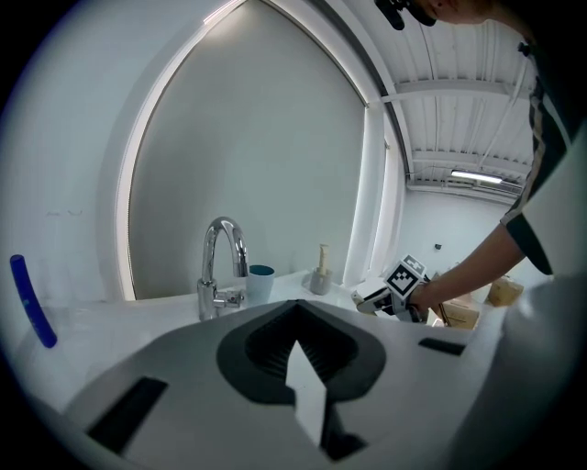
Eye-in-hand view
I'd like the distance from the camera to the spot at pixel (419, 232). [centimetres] 269.3
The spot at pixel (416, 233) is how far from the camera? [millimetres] 2728
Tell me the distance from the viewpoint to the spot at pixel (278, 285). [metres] 0.519
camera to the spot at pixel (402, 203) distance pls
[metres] 2.455
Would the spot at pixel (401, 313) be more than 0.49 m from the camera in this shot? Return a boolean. False
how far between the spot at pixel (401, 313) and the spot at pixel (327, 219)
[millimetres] 704
